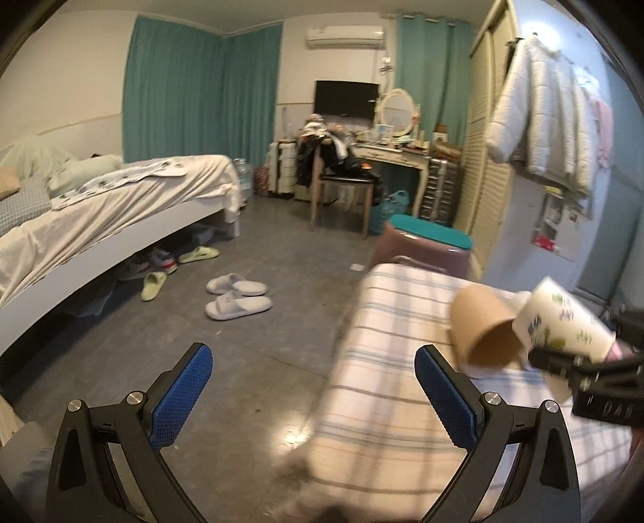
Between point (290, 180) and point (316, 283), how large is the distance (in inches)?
66.85

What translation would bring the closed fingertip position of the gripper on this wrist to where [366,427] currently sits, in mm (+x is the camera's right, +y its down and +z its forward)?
(46, 96, 49)

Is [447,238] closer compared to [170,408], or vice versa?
[170,408]

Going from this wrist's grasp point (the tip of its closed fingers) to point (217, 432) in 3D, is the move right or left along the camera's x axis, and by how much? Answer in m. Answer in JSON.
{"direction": "left", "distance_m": 0.281}

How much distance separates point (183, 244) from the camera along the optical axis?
1529 mm

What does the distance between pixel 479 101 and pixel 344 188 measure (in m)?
1.723

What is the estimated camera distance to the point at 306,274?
1.357 m

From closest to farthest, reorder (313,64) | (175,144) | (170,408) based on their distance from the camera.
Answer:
(170,408) < (313,64) < (175,144)

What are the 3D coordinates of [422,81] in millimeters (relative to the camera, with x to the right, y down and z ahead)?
(1148, -2031, 1799)

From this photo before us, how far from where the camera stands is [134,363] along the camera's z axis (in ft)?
2.381

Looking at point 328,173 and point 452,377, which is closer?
point 452,377

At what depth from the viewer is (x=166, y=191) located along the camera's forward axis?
104.3cm

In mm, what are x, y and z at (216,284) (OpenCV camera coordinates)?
(-470, 43, 1150)

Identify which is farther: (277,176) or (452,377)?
(277,176)

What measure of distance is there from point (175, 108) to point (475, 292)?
11.005 feet

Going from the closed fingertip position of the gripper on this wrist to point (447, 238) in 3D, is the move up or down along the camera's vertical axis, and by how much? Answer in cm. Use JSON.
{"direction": "up", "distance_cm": 15.6}

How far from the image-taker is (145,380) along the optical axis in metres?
0.678

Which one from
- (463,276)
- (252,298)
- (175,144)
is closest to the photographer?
(463,276)

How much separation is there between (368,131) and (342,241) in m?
1.387

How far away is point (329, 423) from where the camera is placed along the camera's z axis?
18.3 cm

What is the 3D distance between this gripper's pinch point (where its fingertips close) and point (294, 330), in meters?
0.879

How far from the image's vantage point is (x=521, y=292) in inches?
10.44

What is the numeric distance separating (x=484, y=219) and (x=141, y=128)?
3319mm

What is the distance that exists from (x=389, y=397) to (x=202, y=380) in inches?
7.11

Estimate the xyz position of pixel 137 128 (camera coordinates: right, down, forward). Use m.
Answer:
(-1.891, -1.576, 1.807)

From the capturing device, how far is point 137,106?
5.473 feet

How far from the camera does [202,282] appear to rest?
1213 mm
